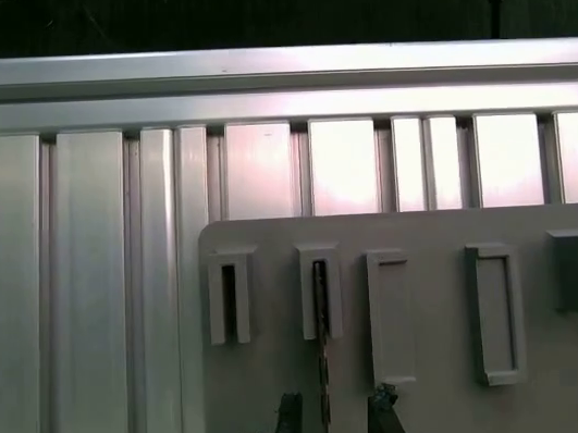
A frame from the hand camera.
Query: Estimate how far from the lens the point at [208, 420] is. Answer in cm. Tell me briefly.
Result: 18.8 cm, roughly.
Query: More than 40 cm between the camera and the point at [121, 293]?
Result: No.
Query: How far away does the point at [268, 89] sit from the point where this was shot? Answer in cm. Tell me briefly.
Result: 20.7 cm, roughly.
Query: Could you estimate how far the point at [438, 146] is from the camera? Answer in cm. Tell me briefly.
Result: 20.2 cm.
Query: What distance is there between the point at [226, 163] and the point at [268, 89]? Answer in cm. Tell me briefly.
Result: It comes to 4.1 cm.
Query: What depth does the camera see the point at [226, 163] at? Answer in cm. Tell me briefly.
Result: 20.1 cm, roughly.
